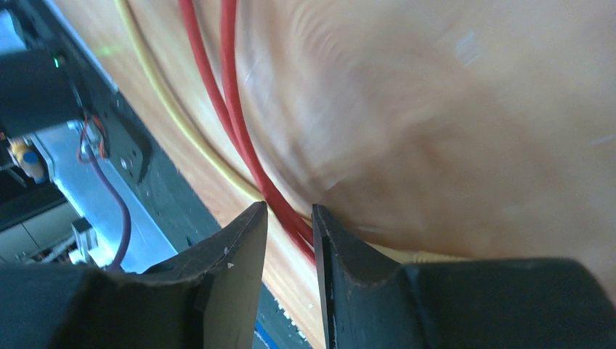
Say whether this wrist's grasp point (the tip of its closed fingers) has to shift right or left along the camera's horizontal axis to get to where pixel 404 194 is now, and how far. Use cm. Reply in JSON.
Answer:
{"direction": "right", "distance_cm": 4.3}

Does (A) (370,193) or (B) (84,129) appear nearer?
(A) (370,193)

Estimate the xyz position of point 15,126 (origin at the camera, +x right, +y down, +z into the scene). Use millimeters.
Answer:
(-218, -35, 232)

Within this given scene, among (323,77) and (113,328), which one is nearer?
(113,328)

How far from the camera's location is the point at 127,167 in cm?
28.8

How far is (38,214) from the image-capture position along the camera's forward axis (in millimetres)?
3457

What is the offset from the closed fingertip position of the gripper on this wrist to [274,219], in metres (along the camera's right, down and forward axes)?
(-0.011, 0.008, 0.029)

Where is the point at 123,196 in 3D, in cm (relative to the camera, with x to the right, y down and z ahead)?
(-21.2, 2.8, 36.2)

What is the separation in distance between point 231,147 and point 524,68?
0.446ft

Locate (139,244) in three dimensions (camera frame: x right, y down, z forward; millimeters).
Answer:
(-227, 99, 425)

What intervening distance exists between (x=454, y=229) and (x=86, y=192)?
1.847 feet

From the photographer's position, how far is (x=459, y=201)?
102mm

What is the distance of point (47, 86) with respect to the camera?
237 millimetres

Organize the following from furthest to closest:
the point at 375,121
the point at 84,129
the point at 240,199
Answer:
the point at 84,129
the point at 240,199
the point at 375,121

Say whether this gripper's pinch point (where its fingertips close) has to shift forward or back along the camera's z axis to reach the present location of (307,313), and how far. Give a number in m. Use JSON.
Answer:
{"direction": "forward", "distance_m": 0.059}

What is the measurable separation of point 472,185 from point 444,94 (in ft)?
0.098

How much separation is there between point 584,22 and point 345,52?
0.059 metres

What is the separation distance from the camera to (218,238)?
9.7 centimetres

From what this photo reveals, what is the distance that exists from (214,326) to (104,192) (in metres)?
0.427

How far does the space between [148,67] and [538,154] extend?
0.196 m

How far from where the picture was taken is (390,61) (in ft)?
0.310

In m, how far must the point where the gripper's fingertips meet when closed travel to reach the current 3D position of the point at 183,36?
0.101

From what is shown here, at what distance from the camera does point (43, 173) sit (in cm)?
59.9

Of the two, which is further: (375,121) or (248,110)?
(248,110)

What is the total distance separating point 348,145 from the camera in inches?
4.73

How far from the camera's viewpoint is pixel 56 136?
1.472 ft

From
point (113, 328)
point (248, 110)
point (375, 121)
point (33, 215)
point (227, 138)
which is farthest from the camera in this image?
point (33, 215)
